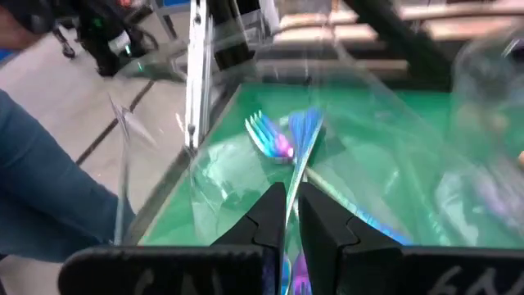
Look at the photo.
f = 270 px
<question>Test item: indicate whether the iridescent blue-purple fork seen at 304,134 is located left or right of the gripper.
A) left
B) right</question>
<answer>B</answer>
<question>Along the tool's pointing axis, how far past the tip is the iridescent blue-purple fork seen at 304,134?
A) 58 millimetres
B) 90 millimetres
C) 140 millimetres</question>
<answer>C</answer>
